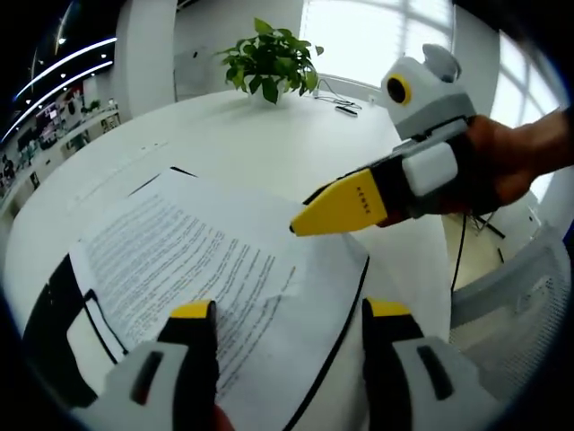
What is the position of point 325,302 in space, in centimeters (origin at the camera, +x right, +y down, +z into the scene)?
(2.8, 6.7, 13.3)

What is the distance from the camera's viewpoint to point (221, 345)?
0.332 ft

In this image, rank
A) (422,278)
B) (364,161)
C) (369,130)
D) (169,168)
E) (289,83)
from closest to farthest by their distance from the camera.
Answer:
(422,278)
(169,168)
(364,161)
(369,130)
(289,83)

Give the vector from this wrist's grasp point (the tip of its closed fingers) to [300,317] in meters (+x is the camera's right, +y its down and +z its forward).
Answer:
(0.005, 0.016, 0.008)

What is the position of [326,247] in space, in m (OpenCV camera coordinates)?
(0.034, 0.030, 0.174)

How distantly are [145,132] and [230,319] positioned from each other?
0.609 meters

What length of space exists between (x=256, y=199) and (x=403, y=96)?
191mm

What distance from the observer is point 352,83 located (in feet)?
5.465

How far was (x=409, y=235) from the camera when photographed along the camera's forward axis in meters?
0.211

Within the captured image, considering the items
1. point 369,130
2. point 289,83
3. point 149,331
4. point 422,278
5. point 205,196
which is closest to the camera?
point 149,331

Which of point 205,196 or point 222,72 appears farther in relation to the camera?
point 222,72

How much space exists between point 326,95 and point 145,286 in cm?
143.3

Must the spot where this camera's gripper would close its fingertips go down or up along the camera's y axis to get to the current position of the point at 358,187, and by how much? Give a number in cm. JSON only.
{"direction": "up", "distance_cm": 7.3}

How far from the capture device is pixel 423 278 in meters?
0.164

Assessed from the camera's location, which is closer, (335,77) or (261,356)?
(261,356)

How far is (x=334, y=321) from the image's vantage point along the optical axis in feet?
0.397

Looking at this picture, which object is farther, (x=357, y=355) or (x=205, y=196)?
(x=205, y=196)

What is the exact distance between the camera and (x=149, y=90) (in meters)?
1.571

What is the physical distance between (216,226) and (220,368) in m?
0.131

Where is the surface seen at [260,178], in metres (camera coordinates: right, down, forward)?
(-0.041, -0.053, 0.264)

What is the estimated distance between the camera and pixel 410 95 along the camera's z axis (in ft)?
0.337

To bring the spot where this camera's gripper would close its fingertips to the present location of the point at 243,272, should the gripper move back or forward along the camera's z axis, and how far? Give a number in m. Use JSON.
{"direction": "forward", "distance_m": 0.031}

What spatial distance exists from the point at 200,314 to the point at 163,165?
0.299 metres

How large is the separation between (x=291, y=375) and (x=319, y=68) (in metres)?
2.464

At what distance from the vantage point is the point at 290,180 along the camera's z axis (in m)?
0.269

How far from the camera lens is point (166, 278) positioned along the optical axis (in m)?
0.131

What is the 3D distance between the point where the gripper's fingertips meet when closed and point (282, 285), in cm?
2.8
